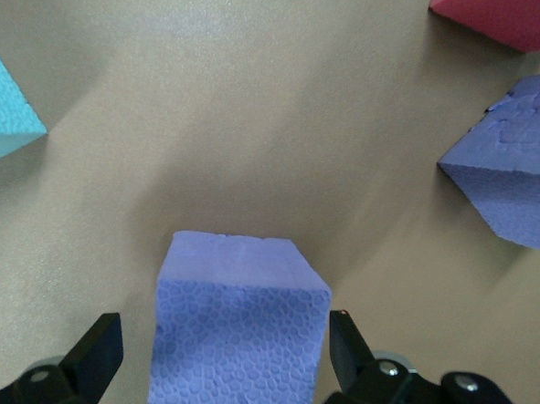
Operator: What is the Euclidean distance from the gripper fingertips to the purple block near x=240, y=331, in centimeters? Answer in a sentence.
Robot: The distance from the fingertips to the purple block near x=240, y=331 is 5.1 cm.
